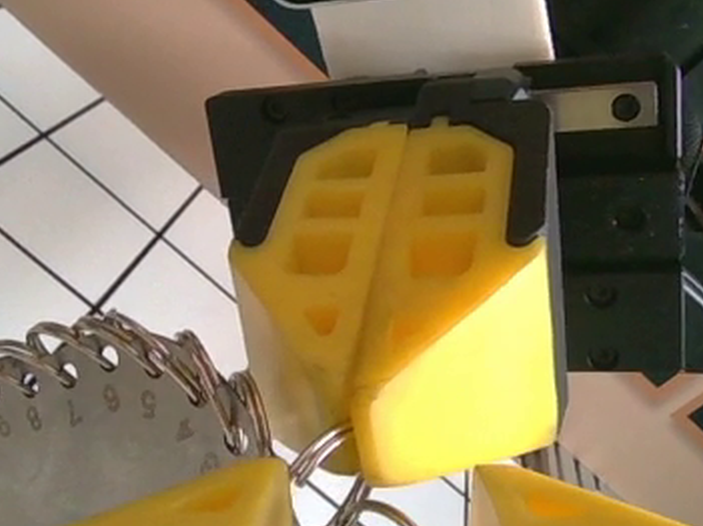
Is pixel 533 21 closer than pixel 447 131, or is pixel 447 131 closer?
pixel 447 131

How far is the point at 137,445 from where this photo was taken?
0.431 ft

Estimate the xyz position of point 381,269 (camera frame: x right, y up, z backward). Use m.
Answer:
(0.004, -0.001, -0.118)

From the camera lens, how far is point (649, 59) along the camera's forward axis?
0.531 feet

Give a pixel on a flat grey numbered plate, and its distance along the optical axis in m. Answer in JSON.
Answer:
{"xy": [35, 489], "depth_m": 0.138}

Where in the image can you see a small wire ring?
(343,459)

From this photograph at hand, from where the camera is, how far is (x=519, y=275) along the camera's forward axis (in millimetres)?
112

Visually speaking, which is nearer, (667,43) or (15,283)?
(667,43)

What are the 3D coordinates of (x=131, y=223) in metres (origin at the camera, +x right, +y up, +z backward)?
(-0.147, 0.027, -0.532)

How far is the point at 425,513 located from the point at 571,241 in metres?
0.427

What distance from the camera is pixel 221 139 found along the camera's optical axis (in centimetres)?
17.6

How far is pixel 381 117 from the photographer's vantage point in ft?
0.512

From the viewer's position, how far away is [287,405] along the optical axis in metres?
0.119

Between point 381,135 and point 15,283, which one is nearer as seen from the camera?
point 381,135

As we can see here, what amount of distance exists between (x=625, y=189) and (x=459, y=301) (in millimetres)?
73

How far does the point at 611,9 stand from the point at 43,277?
34.5 centimetres

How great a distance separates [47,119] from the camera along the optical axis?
21.22 inches

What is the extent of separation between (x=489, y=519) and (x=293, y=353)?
0.129ft

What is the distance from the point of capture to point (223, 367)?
1.664 feet
